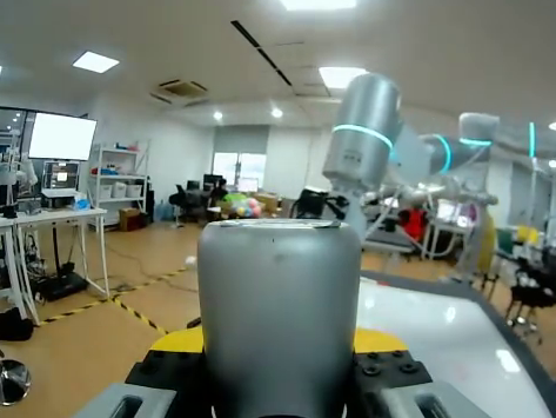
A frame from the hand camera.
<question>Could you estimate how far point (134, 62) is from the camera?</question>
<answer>8.5 feet</answer>
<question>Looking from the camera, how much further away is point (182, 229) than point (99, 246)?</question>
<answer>5.7 feet</answer>
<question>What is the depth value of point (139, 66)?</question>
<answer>9.0 feet</answer>
